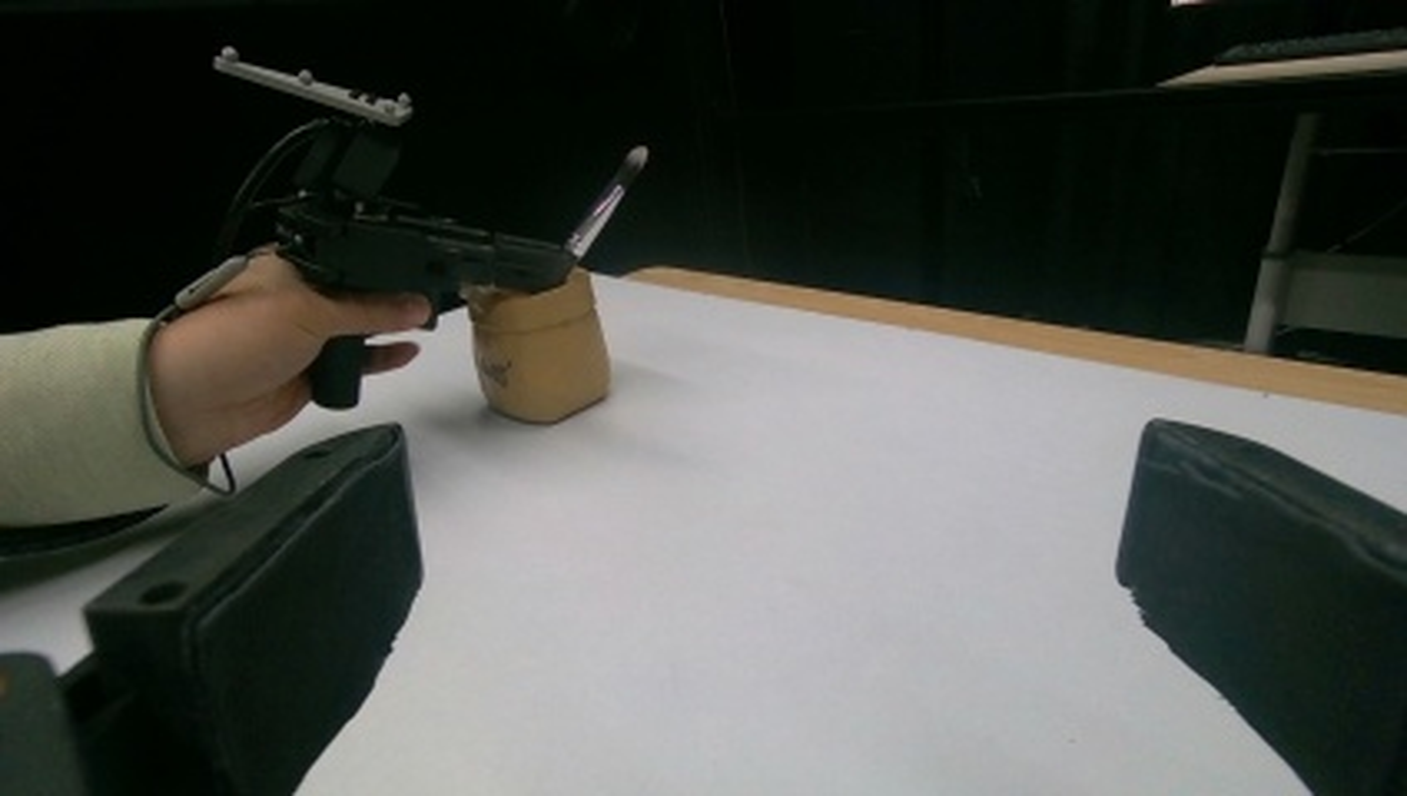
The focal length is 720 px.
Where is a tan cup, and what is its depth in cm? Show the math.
Position in the image: (539, 339)
Edges: (475, 361), (602, 340)
Apparent size = sqrt((602 - 475)**2 + (361 - 340)**2) = 129 px
Physical size ~ 7.5 cm
Distance = focal length * physical size / apparent size = 720 * 7.5 / 129 = 41.9 cm
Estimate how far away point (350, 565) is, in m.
0.075
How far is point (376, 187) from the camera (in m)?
0.343
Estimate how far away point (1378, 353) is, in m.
1.590
